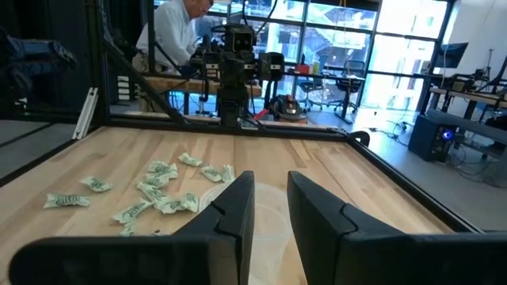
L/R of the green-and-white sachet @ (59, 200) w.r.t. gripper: Left
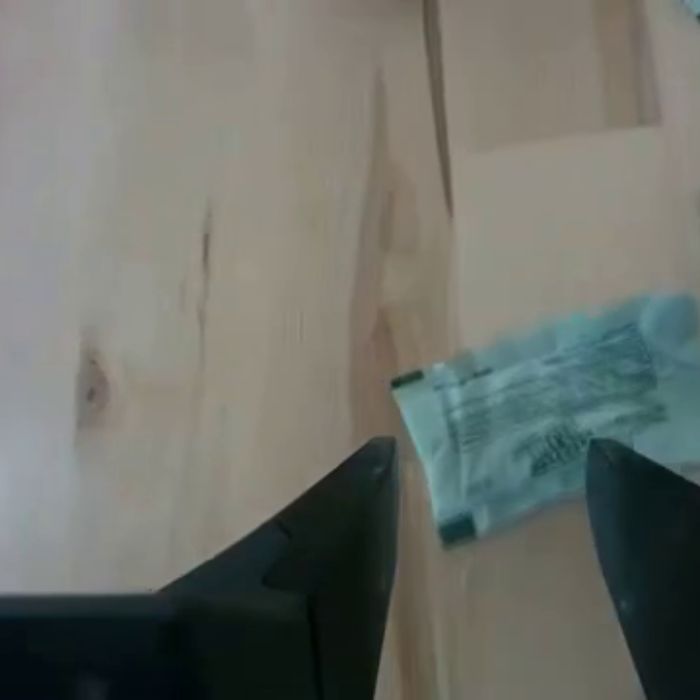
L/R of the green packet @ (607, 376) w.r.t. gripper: Right
